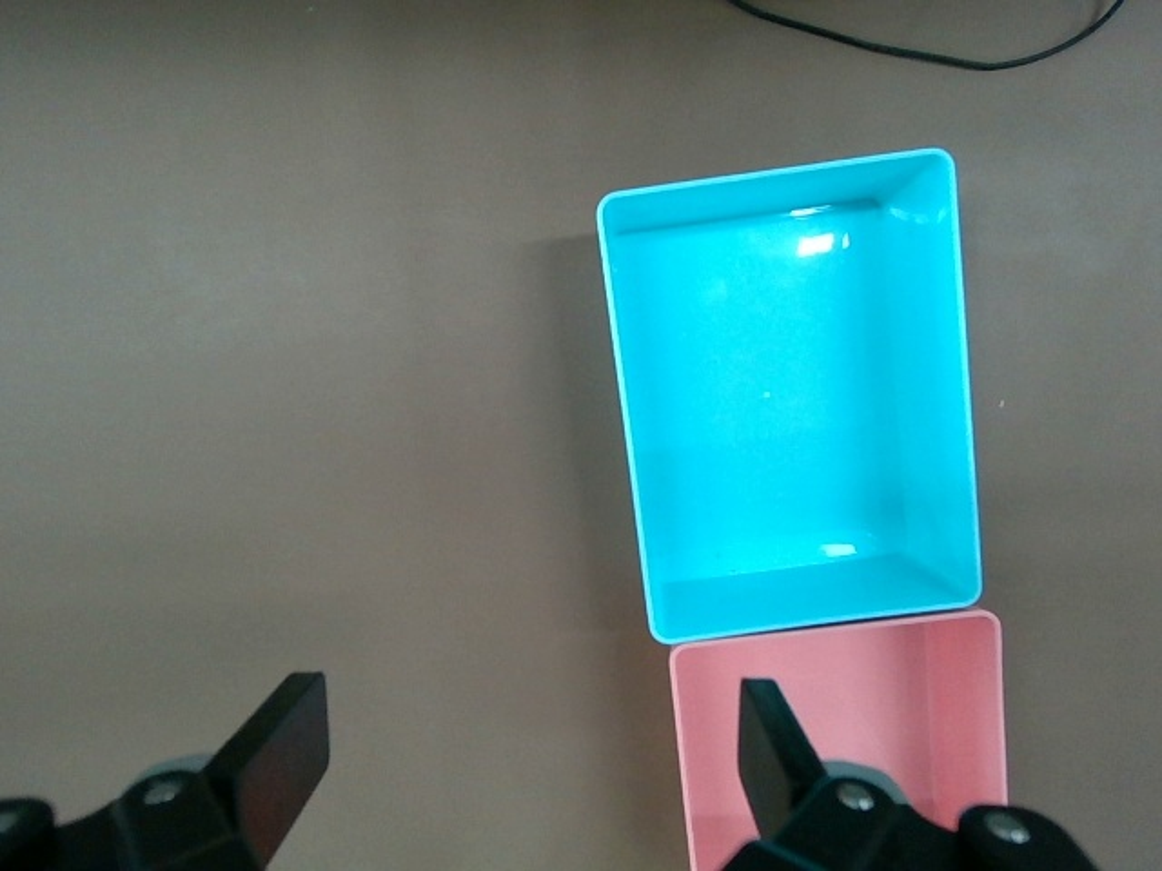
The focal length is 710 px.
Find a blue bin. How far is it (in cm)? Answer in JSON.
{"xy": [788, 300], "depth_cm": 57.3}
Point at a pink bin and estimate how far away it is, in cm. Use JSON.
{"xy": [897, 697], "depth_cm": 61.1}
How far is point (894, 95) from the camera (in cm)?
55.2
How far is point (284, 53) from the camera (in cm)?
55.7
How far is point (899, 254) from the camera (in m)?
0.543
